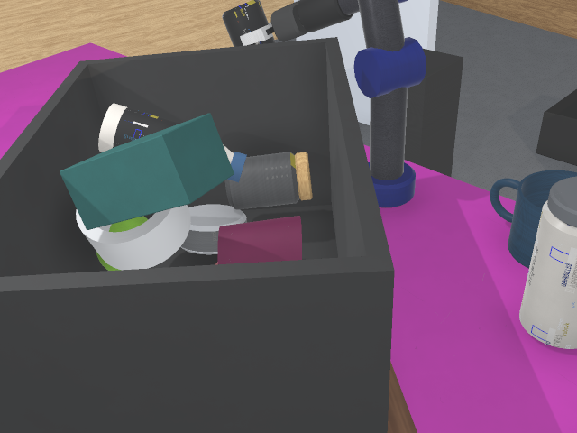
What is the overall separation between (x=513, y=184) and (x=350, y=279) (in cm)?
40.4

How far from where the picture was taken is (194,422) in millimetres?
402

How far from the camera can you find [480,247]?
2.216 feet

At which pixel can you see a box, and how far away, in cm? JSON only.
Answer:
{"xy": [149, 173], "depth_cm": 44.7}

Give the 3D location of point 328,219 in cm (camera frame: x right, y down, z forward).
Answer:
(5.1, 0.4, 73.5)

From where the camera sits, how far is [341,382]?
0.38 metres

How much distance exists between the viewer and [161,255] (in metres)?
0.55

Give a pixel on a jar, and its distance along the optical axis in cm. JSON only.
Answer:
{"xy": [271, 181], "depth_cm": 65.5}

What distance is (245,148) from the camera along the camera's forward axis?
2.336 ft

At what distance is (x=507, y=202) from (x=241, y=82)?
36.7 cm

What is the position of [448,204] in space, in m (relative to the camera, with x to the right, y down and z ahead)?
(0.205, -0.016, 0.750)

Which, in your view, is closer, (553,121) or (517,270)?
(517,270)

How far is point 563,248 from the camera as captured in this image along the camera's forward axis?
0.49 meters

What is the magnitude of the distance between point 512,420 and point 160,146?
366mm

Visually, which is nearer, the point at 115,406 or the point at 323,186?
the point at 115,406

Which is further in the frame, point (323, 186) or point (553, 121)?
point (553, 121)

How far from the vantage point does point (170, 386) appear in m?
0.38

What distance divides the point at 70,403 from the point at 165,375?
0.08 meters

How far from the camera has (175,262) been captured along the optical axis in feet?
2.25
